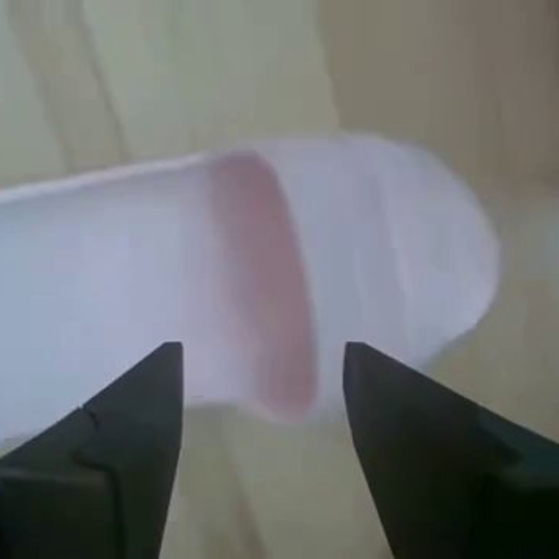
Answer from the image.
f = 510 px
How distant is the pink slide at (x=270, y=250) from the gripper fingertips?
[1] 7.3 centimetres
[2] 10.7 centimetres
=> 2
